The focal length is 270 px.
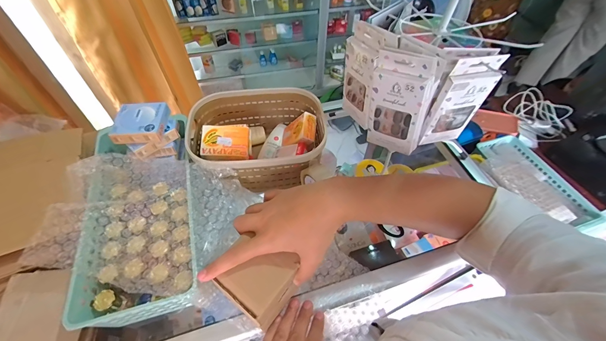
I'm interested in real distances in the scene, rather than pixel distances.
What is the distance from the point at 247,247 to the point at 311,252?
0.241 feet

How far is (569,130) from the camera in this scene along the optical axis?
860 mm

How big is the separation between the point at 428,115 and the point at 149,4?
1171 mm

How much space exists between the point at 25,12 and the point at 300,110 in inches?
29.88

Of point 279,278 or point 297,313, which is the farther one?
point 297,313

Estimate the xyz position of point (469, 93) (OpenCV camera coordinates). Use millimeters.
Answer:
(215, -100, 353)

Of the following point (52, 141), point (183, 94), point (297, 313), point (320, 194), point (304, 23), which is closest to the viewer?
point (320, 194)

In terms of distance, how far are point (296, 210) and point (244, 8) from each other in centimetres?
164.0

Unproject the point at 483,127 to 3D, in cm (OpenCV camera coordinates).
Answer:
(54.0, -12.7, 81.8)

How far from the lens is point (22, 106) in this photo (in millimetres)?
481

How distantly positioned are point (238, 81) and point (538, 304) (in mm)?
1893

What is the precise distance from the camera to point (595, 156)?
749 mm

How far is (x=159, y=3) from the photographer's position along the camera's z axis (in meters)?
1.10

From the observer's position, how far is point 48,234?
316mm

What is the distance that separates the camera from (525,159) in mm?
752

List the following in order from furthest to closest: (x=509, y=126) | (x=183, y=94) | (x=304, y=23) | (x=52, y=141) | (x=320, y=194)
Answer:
1. (x=304, y=23)
2. (x=183, y=94)
3. (x=509, y=126)
4. (x=52, y=141)
5. (x=320, y=194)

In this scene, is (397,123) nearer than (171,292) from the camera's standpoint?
No

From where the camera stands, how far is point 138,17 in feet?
3.13

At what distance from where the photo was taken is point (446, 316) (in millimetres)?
266

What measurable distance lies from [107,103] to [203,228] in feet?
2.81

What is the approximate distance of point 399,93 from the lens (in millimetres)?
348

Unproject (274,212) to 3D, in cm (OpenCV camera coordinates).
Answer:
(-3.3, 4.9, 31.9)
